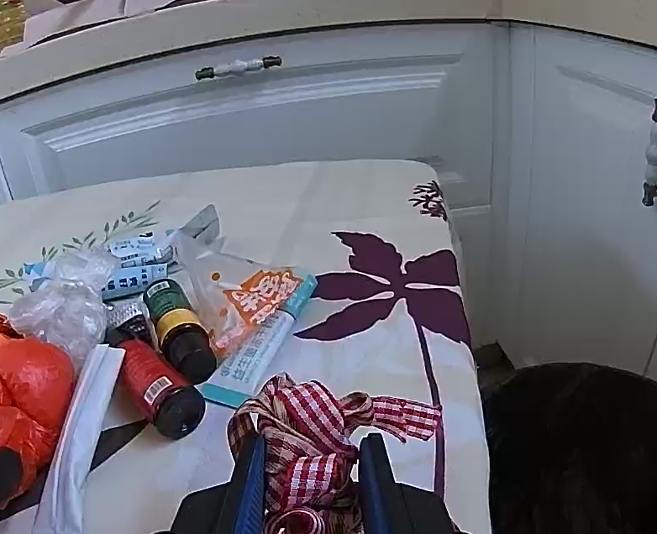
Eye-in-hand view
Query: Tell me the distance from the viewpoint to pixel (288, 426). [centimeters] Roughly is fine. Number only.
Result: 12
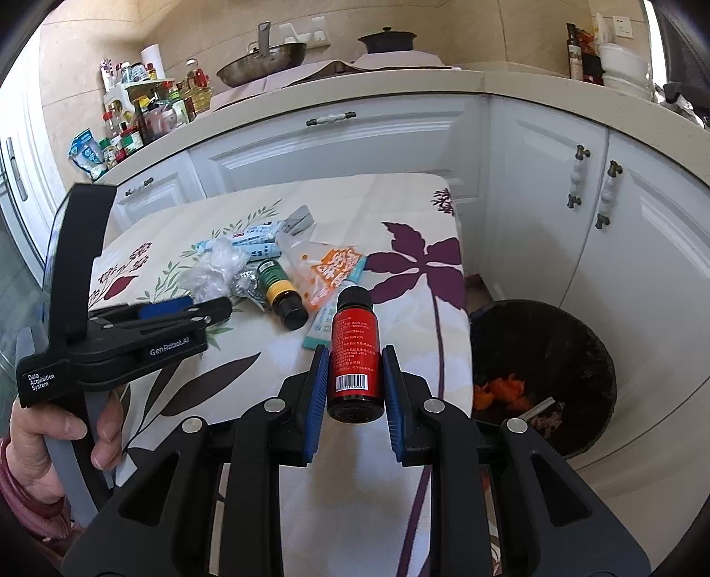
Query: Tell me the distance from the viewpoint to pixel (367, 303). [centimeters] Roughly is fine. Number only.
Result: 14
